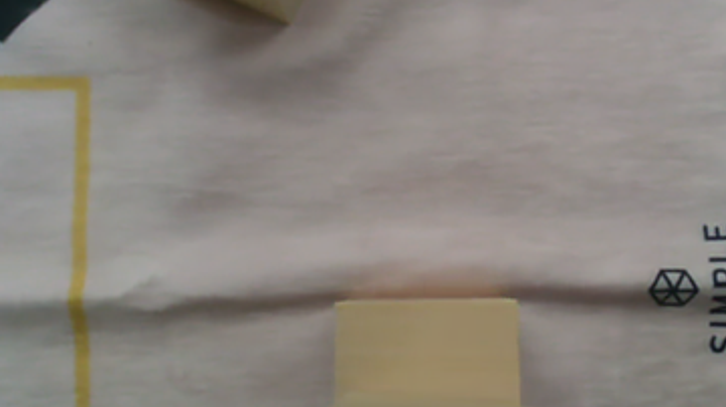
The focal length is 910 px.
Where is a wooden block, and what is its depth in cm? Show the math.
Position in the image: (424, 347)
Edges: (335, 351), (517, 351)
Span in pixels = 517 - 335 = 182 px
Actual span ≈ 5.9 cm
Distance = focal length × actual span / span in pixels = 910 × 5.9 / 182 = 29.5 cm
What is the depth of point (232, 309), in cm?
35.0
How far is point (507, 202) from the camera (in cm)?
35.7
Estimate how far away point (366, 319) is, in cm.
29.6
